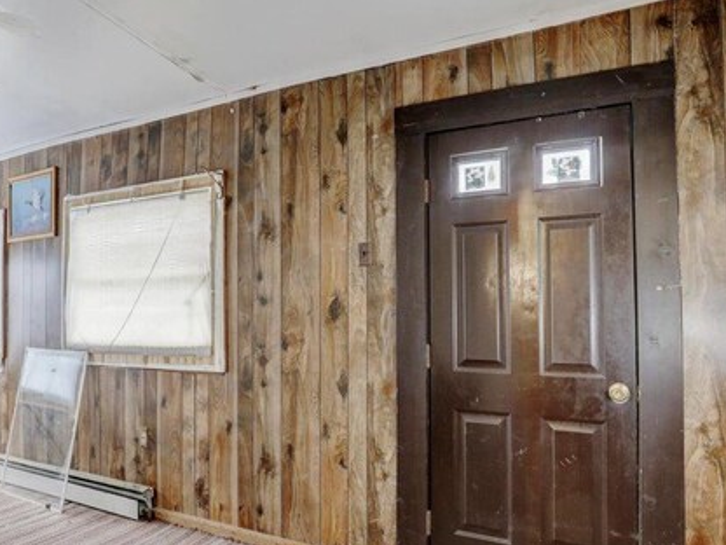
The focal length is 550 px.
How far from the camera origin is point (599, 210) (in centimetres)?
236

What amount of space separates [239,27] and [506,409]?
2.04 metres

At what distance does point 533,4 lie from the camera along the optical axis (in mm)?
2343

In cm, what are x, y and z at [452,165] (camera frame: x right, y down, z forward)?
(40, -49, 261)

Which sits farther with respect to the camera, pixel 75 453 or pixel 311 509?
pixel 75 453

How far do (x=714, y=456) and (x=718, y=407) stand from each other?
0.59 ft

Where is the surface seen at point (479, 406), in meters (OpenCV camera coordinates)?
(0.50, 0.59, 2.49)

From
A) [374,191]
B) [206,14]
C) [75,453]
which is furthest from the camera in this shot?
[75,453]

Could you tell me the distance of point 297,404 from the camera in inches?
113

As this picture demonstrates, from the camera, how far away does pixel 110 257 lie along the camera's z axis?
11.3ft

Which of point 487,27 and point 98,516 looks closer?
point 487,27

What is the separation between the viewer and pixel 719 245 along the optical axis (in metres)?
2.21

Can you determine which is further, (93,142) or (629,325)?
(93,142)

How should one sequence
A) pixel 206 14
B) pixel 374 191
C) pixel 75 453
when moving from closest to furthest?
pixel 206 14
pixel 374 191
pixel 75 453

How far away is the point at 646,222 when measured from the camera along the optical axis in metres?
2.29

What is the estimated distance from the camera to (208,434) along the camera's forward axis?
10.2 feet

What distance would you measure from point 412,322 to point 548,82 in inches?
46.4

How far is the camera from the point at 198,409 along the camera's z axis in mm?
3142

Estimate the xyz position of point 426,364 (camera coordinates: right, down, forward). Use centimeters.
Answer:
(28, 43, 258)

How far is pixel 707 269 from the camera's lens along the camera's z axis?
2.21 m

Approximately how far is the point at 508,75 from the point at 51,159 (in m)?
3.18

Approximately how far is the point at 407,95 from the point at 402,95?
0.03 m

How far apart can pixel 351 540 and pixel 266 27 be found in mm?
2458
